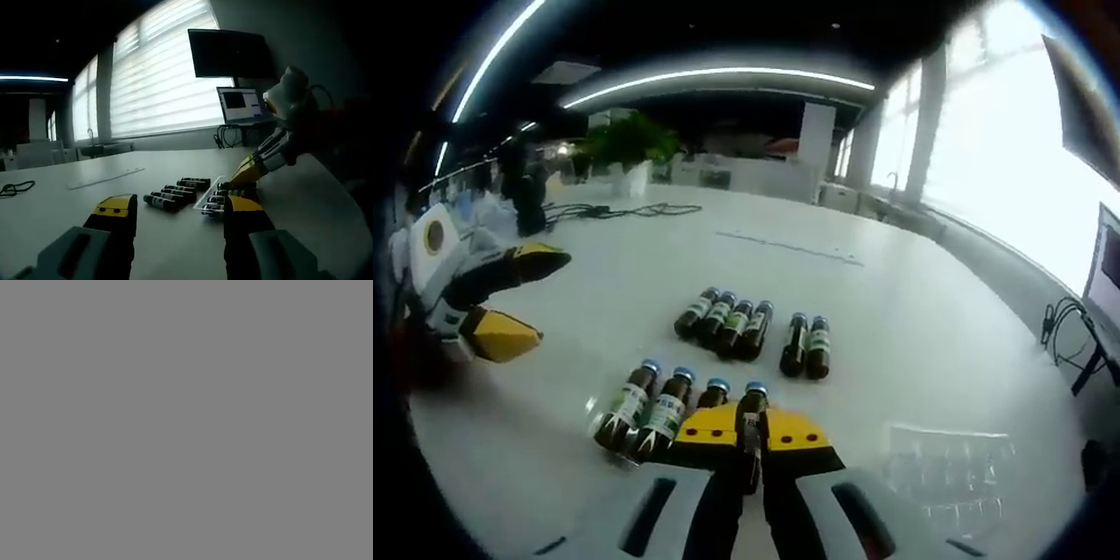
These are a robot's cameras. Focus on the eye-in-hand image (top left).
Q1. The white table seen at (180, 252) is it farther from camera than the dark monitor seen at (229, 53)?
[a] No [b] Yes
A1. [a] No

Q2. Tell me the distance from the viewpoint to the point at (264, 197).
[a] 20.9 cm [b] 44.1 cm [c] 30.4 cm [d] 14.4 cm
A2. [a] 20.9 cm

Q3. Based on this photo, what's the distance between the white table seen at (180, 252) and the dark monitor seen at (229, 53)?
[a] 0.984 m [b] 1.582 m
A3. [a] 0.984 m

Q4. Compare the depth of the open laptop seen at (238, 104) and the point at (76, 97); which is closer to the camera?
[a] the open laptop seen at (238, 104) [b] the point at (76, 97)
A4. [a] the open laptop seen at (238, 104)

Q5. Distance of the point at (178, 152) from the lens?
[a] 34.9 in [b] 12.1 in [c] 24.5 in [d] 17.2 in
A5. [a] 34.9 in

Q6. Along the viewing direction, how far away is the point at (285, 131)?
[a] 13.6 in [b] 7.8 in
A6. [b] 7.8 in

